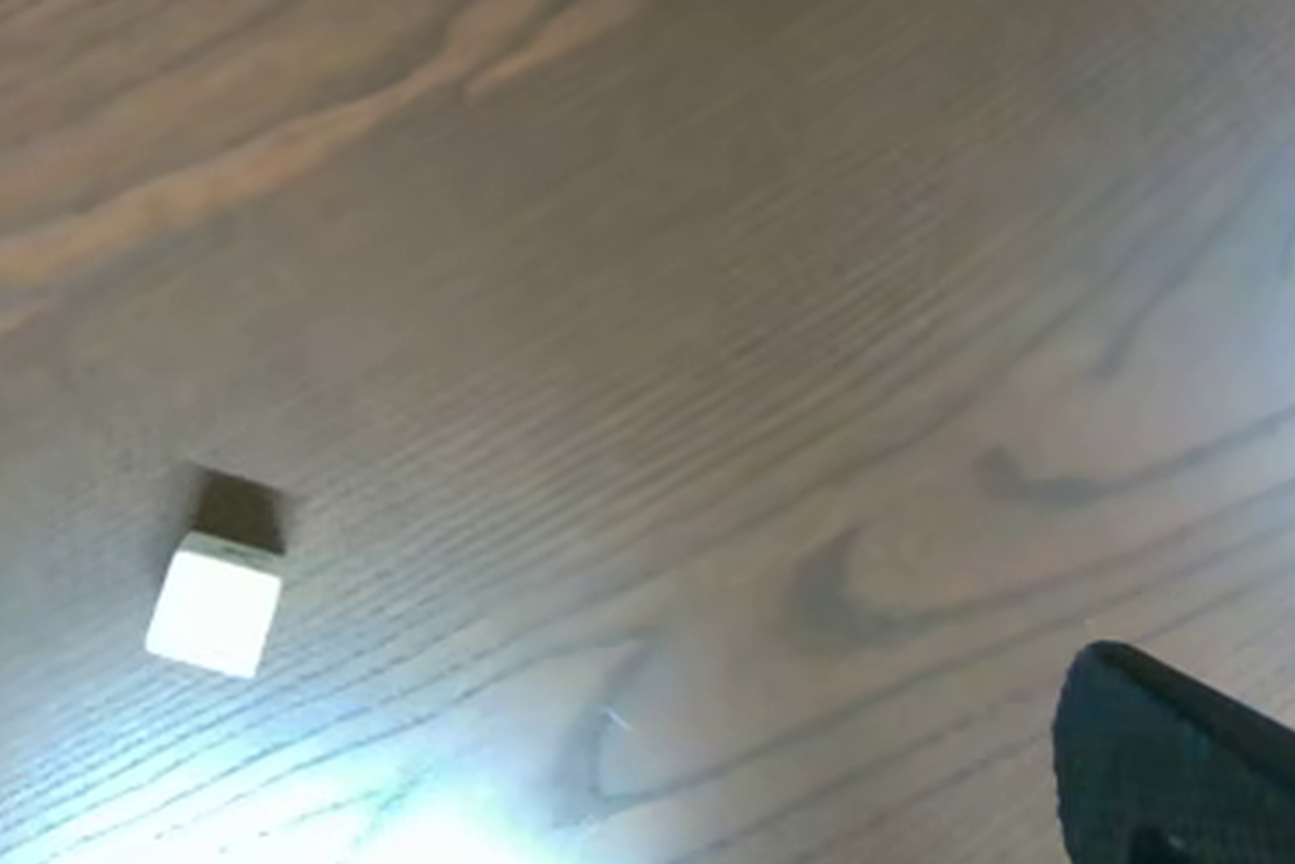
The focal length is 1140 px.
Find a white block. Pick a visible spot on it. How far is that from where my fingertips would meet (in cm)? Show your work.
Where the fingertips would meet: pixel (484, 737), depth ≈ 9.5 cm
White block: pixel (222, 585), depth ≈ 31.6 cm
Ahead = object depth − fingertip depth = 31.6 − 9.5 = 22.1 cm
Right of the fingertips ≈ -7.3 cm
Down from the fingertips ≈ 3.9 cm
Straight-line distance = √(ahead² + right² + down²) = √(22.1² + (-7.3)² + 3.9²) = 23.6 cm
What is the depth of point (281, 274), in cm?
34.8
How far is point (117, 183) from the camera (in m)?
0.34
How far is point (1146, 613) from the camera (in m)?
0.38
